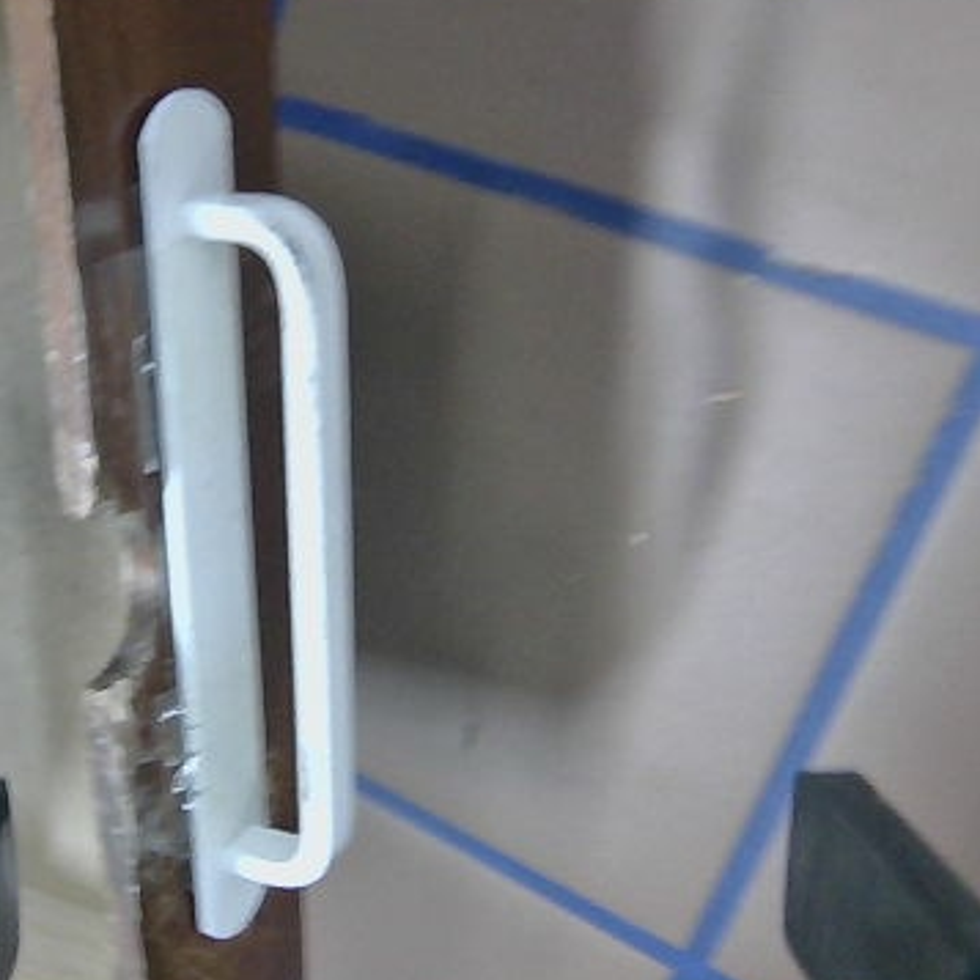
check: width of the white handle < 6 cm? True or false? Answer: True.
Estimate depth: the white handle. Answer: About 25.1 cm.
